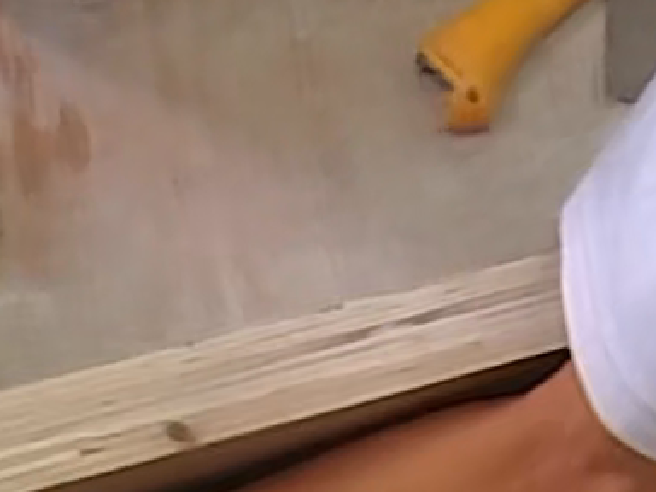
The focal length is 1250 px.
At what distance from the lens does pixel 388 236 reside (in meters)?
0.480

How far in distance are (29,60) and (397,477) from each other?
224 mm

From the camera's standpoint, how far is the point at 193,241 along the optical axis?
1.544 ft

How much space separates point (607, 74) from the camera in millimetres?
516

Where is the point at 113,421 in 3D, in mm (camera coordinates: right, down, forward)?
(-68, 56, 396)

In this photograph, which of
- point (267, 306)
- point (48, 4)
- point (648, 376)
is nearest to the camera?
point (648, 376)

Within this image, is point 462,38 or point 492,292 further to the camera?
point 462,38

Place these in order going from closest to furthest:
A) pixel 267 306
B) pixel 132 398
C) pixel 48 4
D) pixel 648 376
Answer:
pixel 648 376
pixel 132 398
pixel 267 306
pixel 48 4

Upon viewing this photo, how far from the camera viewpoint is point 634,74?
0.519m

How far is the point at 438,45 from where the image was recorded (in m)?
0.492

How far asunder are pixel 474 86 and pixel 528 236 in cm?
6.2

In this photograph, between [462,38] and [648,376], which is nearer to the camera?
[648,376]

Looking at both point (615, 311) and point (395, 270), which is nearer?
point (615, 311)

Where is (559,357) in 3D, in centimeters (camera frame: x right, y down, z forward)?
(7.6, 3.7, 42.3)

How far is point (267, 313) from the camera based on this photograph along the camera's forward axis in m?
0.458

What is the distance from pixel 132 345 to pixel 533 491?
0.489 ft

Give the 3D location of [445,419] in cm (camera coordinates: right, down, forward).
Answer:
(3.8, 5.7, 42.4)

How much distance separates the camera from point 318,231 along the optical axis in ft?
1.565

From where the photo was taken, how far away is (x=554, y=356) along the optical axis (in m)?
0.423

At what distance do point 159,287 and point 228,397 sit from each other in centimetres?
7.2

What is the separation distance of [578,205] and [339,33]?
0.534ft

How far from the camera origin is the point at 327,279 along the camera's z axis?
1.535 feet

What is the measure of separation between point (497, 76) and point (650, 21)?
7.9cm
